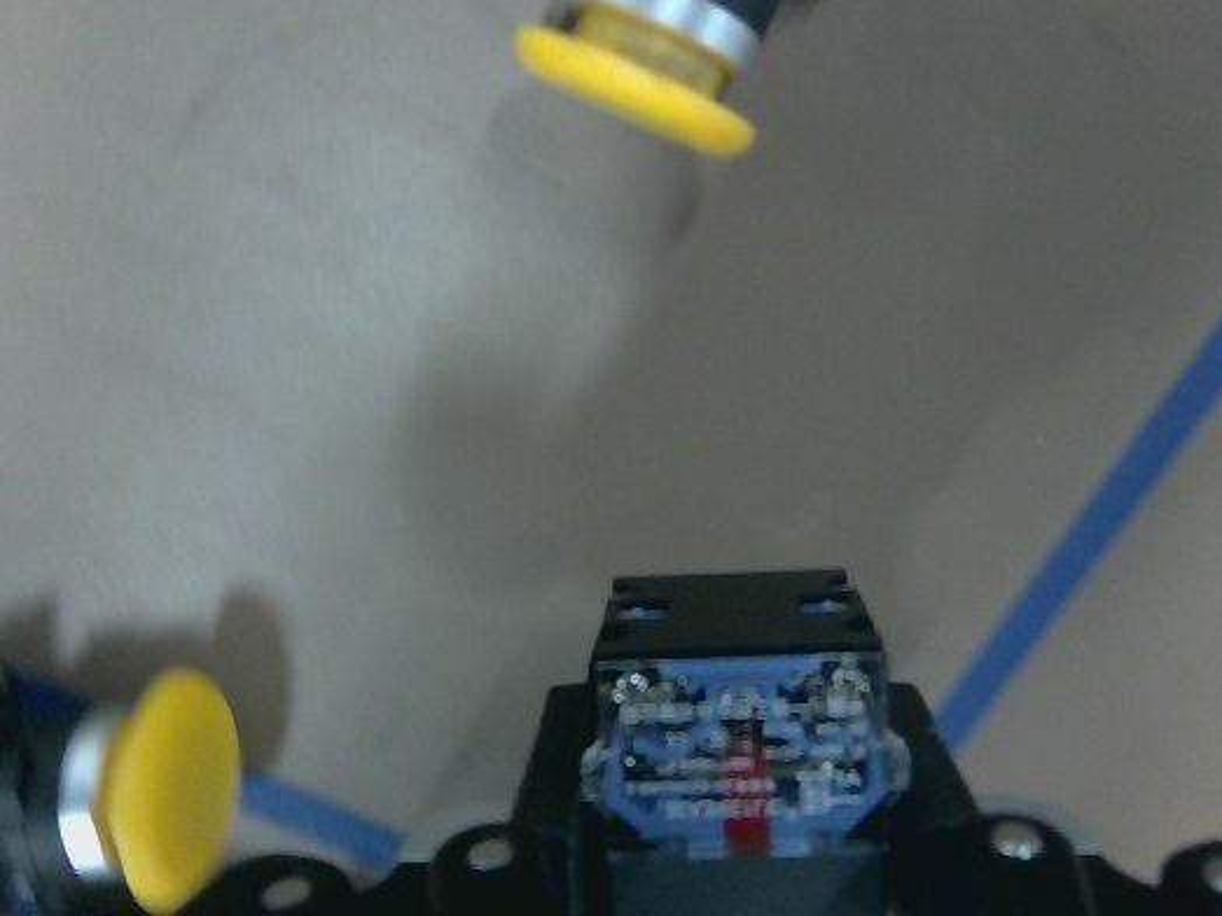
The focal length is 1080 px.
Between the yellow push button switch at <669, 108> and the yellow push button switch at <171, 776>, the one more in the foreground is the yellow push button switch at <669, 108>.
